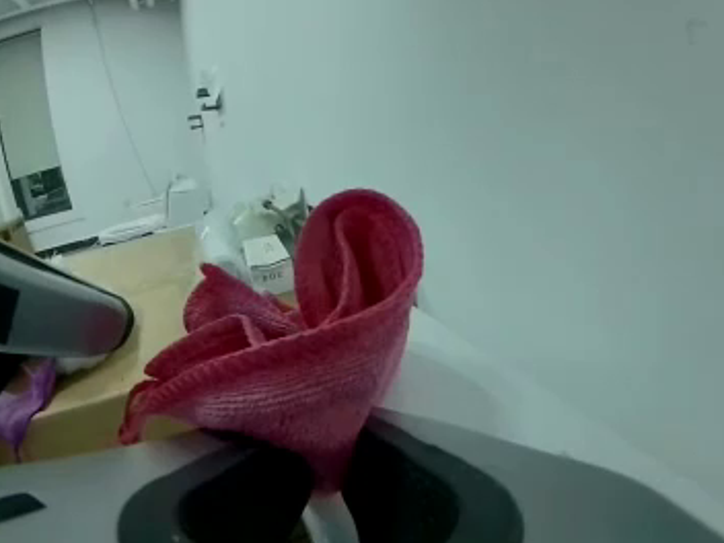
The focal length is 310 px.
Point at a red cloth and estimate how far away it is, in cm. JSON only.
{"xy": [268, 371], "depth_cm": 7.5}
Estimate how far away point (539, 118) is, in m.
0.19
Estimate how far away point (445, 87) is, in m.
0.25
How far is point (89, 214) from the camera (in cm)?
290.9
